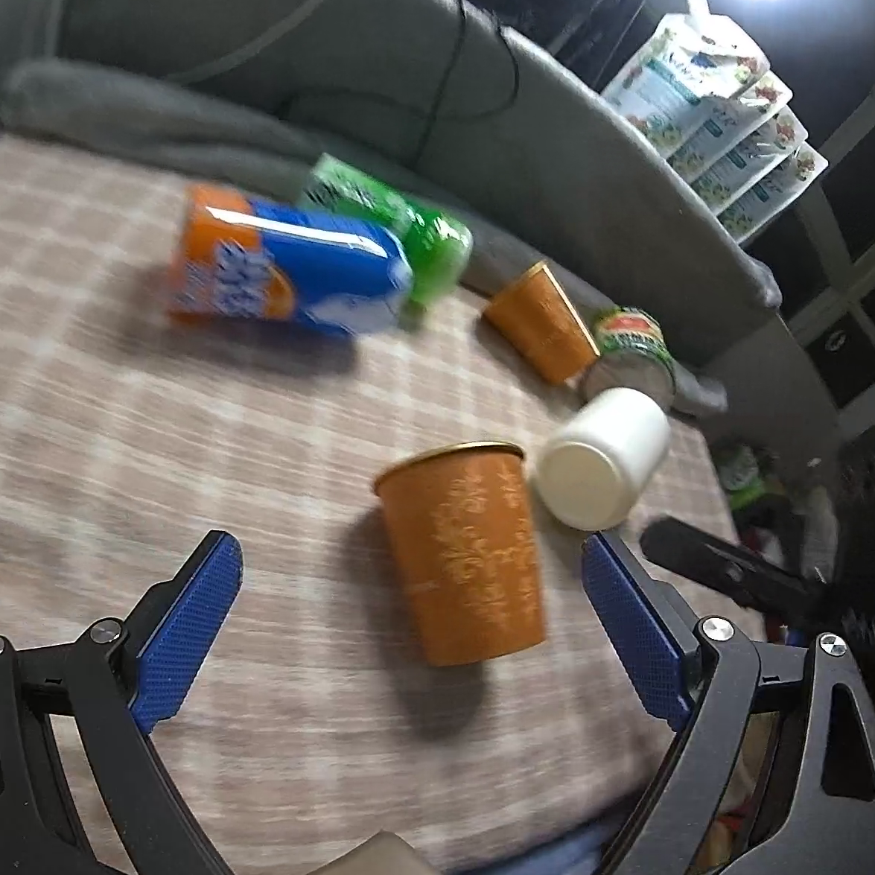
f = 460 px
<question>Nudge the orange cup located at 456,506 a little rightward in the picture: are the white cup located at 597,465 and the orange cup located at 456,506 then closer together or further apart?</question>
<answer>closer together</answer>
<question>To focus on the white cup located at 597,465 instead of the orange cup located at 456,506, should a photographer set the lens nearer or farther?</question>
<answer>farther</answer>
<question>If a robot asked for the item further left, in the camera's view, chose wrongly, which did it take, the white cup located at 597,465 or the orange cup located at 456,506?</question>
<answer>the white cup</answer>
